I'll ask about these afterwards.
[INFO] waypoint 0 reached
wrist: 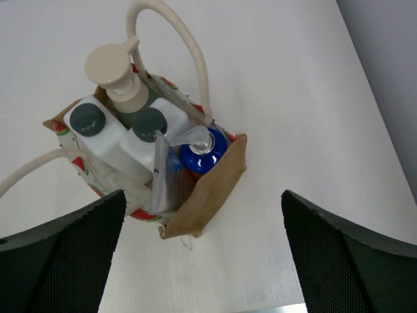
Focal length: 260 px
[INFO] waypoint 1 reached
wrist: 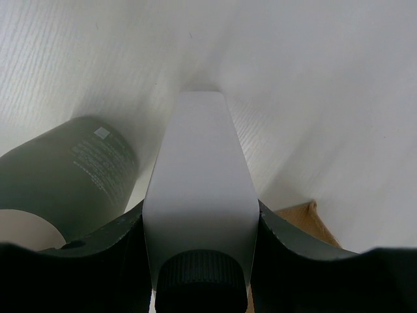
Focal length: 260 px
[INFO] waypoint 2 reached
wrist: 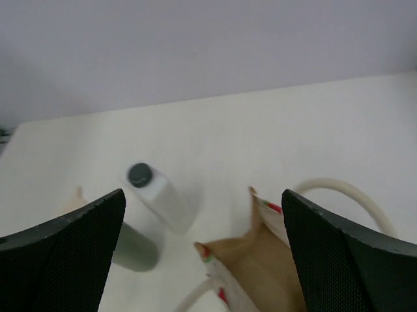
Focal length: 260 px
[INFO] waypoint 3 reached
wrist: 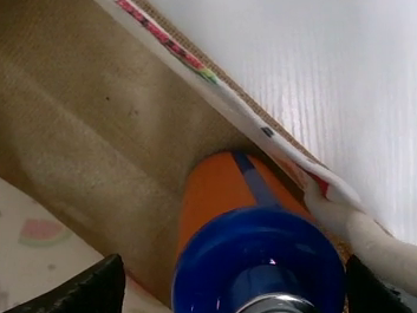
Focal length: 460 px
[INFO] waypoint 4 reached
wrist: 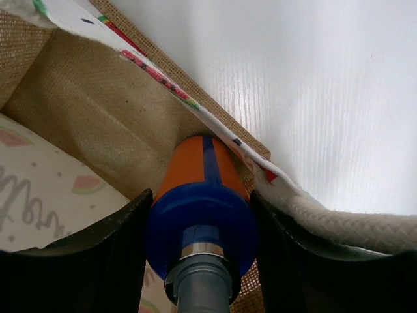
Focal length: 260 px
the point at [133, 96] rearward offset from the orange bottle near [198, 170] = 0.084 meters
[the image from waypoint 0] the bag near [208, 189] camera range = 0.297 meters
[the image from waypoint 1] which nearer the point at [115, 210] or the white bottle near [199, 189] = the white bottle near [199, 189]
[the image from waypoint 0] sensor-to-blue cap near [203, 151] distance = 0.269 meters
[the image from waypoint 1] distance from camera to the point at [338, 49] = 0.237 meters
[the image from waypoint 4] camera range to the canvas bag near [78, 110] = 0.215 meters
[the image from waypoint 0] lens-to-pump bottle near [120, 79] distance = 0.254 meters
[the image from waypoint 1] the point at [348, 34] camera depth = 0.232 meters
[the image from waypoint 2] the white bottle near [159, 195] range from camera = 0.382 meters
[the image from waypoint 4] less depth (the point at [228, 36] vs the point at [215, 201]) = the point at [215, 201]
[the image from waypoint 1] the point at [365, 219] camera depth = 0.313 meters
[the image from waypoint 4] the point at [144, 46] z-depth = 0.206 meters
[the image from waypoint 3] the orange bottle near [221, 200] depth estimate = 0.173 meters
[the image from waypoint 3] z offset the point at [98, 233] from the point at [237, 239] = 0.132 meters
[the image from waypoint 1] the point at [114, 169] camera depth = 0.200 meters
